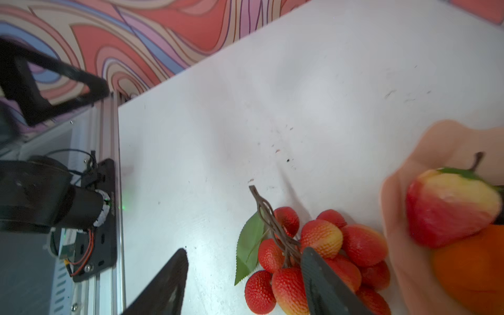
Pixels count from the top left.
The approach depth from the fingertips to the bowl at x=450, y=142 is about 4.8 inches.
Moving straight along its axis, the tool tip reaches the level of the red-and-yellow fruit at x=321, y=234 after 2.2 inches.
Lining the jaws up with the bowl at x=450, y=142 requires a translation of 9.3 inches right and 0.4 inches up.
With respect to the gripper tips, the lateral displacement of the red-and-yellow fruit at x=321, y=234 is 2.9 inches right.
